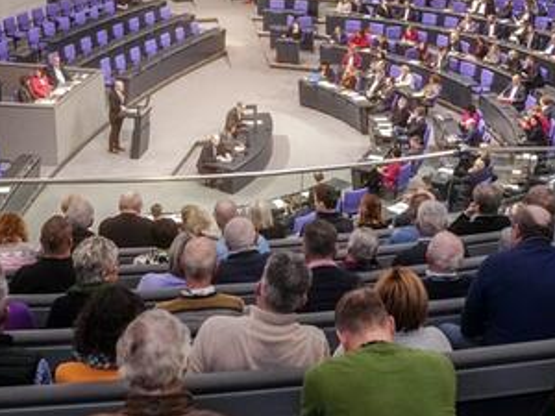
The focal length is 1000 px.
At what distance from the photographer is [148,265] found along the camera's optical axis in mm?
6242

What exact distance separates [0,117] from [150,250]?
8.93 m

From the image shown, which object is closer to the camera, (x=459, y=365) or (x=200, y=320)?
(x=459, y=365)

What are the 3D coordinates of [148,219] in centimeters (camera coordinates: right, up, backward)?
(-98, -7, -776)

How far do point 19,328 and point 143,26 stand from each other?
1745cm

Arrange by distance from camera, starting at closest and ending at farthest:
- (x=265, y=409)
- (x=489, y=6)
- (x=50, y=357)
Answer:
(x=265, y=409) → (x=50, y=357) → (x=489, y=6)

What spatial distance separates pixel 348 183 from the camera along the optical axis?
10.0 metres

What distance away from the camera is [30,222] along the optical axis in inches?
364

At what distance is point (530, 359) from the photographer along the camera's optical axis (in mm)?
3231

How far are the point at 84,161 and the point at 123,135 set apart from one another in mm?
915

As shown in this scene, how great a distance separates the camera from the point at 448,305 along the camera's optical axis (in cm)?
450

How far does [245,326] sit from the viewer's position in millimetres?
3342

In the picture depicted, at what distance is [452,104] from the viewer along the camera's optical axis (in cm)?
1743

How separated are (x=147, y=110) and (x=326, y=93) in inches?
142

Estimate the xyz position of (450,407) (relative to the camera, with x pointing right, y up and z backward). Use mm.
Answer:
(452, -514, -2674)

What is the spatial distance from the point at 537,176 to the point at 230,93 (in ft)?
35.4

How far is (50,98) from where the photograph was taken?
15303 mm

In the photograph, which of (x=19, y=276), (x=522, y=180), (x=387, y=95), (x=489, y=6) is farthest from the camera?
(x=489, y=6)

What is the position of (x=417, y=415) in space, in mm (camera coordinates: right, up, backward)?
(359, -523, -2630)

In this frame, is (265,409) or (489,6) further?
(489,6)

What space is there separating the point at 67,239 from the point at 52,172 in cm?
1045

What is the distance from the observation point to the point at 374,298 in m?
2.81
